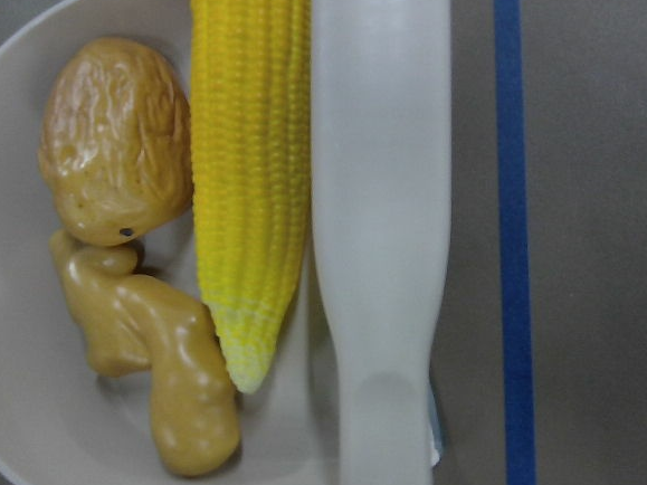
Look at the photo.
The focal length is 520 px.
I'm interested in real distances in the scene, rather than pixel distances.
point column 180, row 439 distance from point column 644, row 255 = 18 cm
range to point column 5, row 55 = 22 cm
camera proximity point column 644, row 255 vs point column 34, row 329 = Point column 644, row 255
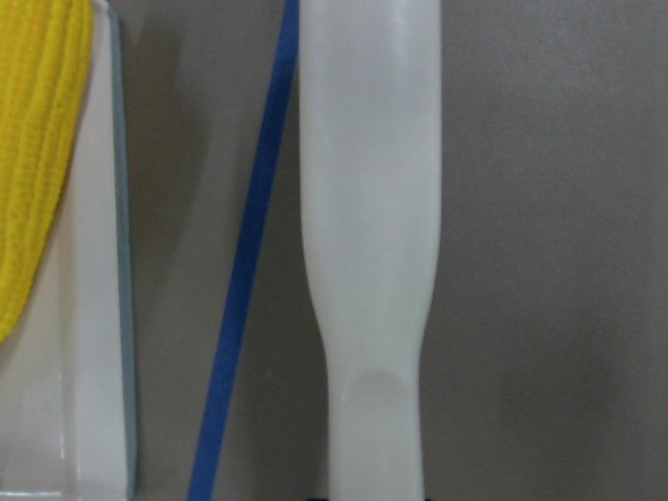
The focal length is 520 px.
point column 319, row 6 distance from point column 359, row 403 = 9 cm
range to point column 564, row 233 = 21 cm
camera proximity point column 544, row 80 vs point column 359, row 403 = Point column 359, row 403
